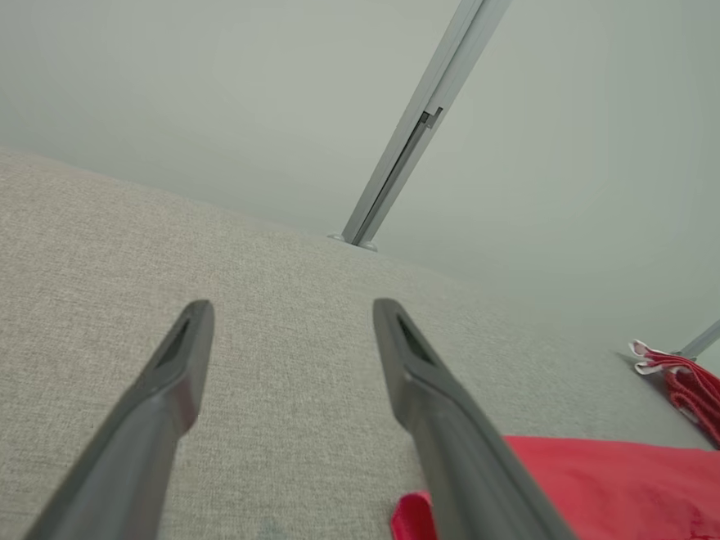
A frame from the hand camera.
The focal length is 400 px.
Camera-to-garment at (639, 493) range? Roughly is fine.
26 cm
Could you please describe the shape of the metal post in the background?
Long, straight and narrow
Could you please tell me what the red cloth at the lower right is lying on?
A grey, fabric-like surface
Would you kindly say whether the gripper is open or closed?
Open
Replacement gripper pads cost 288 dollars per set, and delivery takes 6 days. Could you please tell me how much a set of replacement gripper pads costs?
288 dollars
